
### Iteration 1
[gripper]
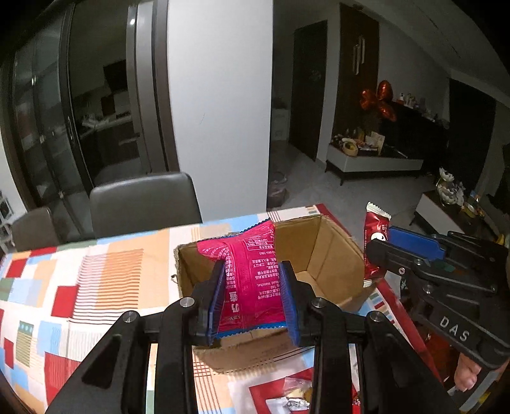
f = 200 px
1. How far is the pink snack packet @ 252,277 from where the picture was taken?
4.5 in

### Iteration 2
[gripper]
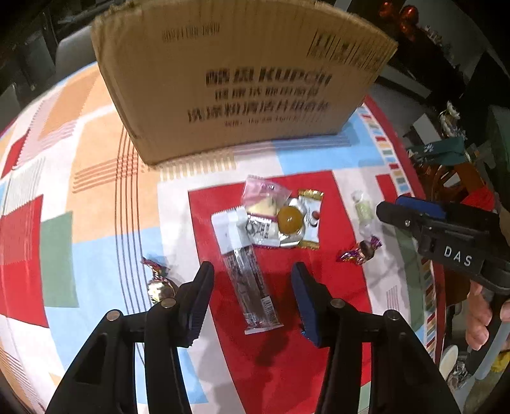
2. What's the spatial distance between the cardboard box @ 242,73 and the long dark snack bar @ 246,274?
5.9 in
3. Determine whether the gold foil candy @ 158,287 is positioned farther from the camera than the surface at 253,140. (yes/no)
no
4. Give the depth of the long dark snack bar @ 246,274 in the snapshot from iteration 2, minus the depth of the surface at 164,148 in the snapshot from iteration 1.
-36.8 in
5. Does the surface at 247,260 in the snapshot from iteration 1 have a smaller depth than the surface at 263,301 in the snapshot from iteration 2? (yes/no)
yes
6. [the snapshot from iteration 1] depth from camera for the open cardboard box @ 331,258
11.9 in
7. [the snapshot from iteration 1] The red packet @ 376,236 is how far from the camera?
5.2 in
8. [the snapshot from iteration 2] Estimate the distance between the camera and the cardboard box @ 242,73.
4.3 in
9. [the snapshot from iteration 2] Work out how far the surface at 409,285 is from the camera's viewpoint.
7.3 in
